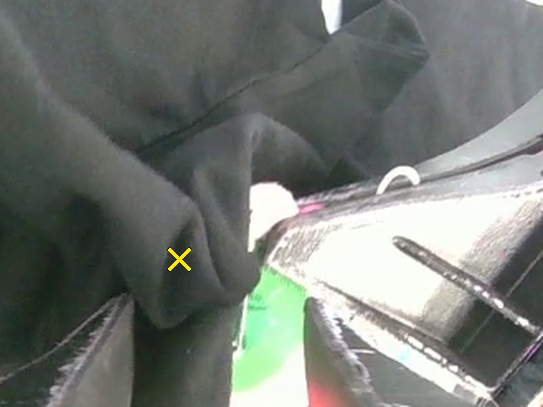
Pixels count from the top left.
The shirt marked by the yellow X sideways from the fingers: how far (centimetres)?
0.8 cm to the left
